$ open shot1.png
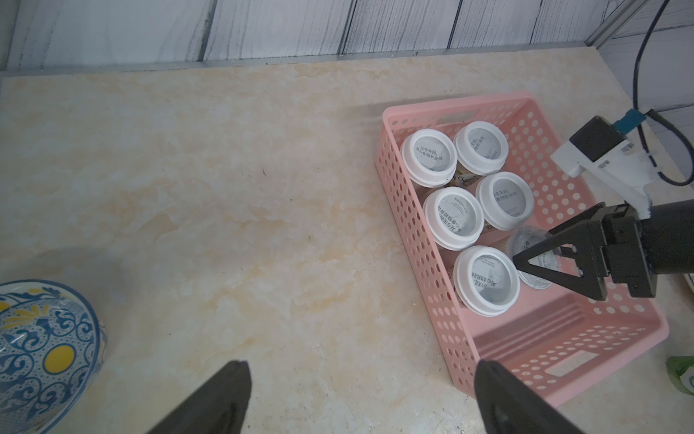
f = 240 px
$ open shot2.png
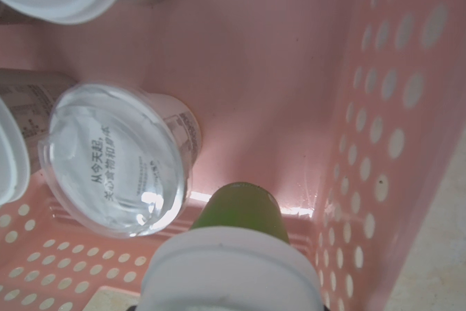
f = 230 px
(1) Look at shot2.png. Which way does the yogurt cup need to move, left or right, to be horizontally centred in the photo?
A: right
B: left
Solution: A: right
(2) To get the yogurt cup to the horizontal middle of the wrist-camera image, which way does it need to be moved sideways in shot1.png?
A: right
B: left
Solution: B: left
